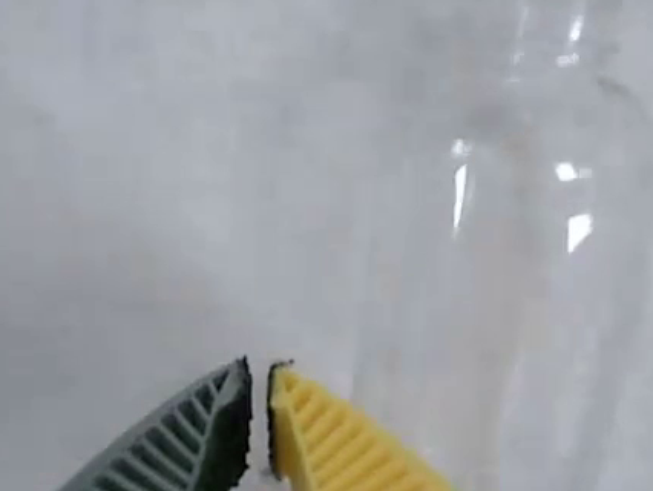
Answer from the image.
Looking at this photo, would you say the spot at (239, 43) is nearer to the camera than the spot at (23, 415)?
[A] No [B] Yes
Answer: [B] Yes
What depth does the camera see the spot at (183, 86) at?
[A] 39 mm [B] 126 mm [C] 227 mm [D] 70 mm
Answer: [B] 126 mm
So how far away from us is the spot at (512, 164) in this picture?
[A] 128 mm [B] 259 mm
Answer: [A] 128 mm
